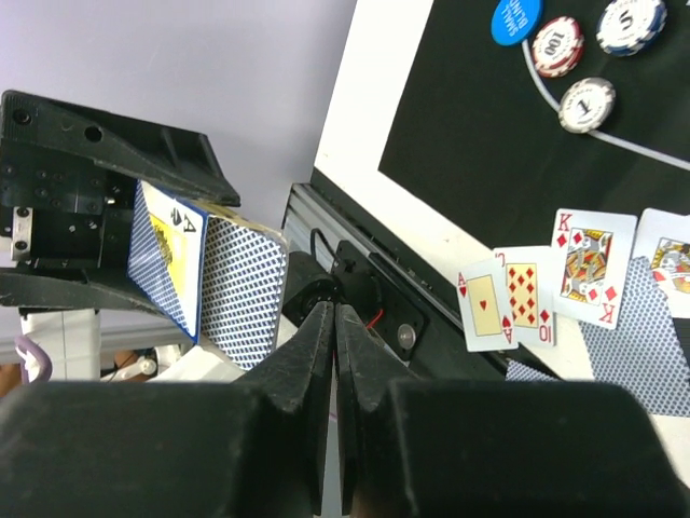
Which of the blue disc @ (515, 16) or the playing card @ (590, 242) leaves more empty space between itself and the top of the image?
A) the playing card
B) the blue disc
A)
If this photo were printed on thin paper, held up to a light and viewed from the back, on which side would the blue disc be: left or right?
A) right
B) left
B)
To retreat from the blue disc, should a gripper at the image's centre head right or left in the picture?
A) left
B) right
A)
